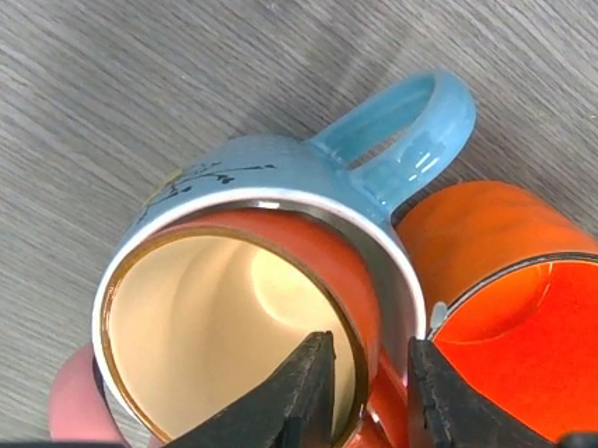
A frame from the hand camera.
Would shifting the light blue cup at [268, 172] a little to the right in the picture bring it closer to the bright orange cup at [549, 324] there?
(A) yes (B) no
(A) yes
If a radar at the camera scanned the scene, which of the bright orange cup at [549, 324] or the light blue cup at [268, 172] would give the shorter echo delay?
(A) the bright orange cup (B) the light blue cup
(B) the light blue cup
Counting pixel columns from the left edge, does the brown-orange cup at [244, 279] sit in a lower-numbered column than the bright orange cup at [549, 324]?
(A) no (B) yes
(B) yes
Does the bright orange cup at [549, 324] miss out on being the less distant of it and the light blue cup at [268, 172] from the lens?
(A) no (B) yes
(B) yes
